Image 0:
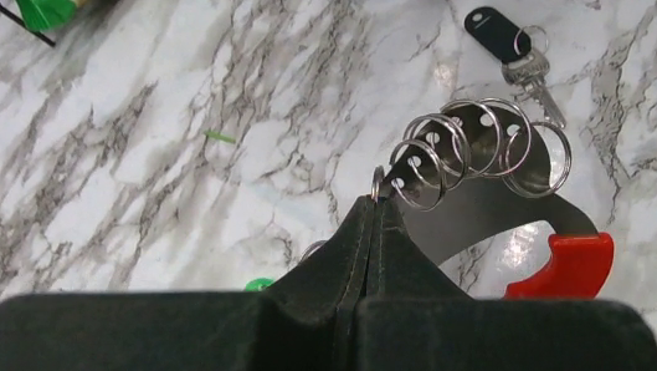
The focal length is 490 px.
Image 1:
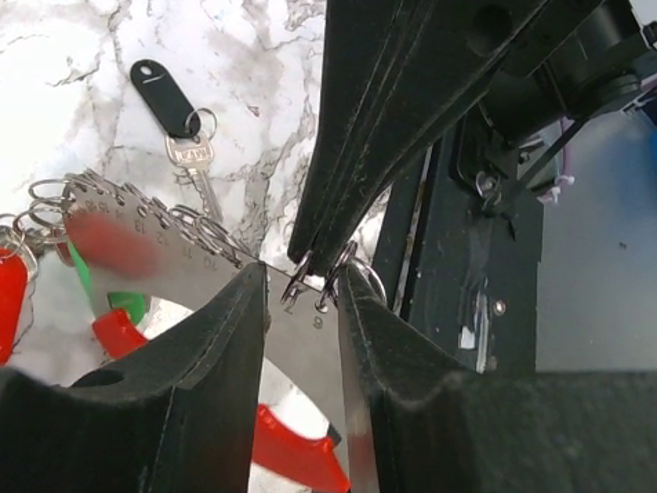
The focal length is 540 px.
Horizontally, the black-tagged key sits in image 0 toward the right.
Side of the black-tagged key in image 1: left.
